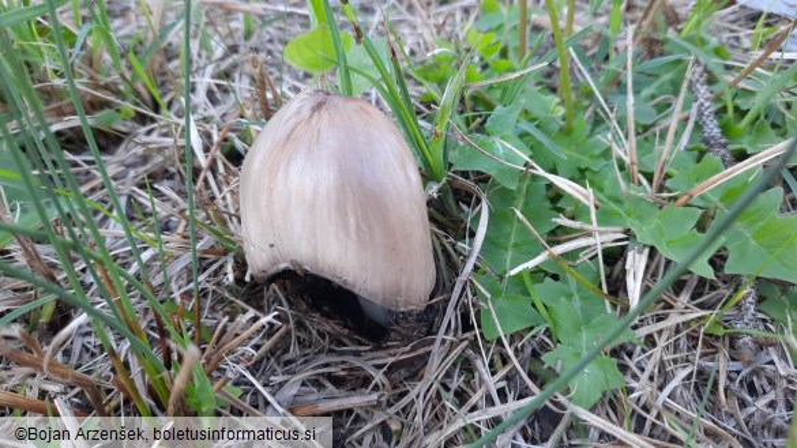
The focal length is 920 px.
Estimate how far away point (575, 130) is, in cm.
30.3
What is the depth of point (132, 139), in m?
0.324
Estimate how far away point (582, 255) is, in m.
0.277
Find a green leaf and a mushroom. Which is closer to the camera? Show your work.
Green leaf: at (582, 337), depth ≈ 25.8 cm
Mushroom: at (338, 204), depth ≈ 22.6 cm
Comparison: 22.6 < 25.8
Closer: mushroom
